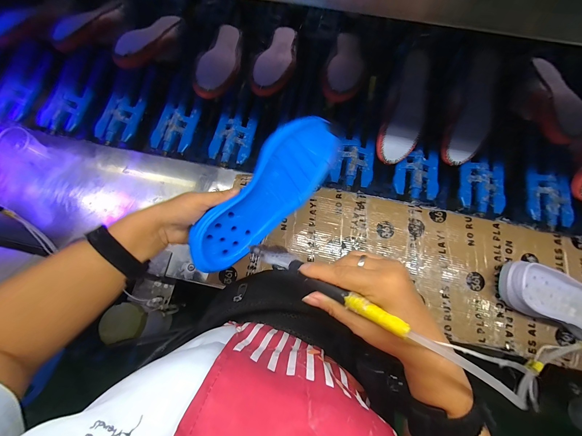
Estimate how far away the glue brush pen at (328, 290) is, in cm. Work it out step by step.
Edge pixels: (255, 245), (410, 331)
Physical span across the line of sight ≈ 16.5 cm
Span in the image = √((410 − 255)² + (331 − 245)²) = 177 px
Focal length ≈ 250 px
Distance from the camera = focal length × physical span ÷ span in the image = 250 × 16.5 ÷ 177 = 23.3 cm
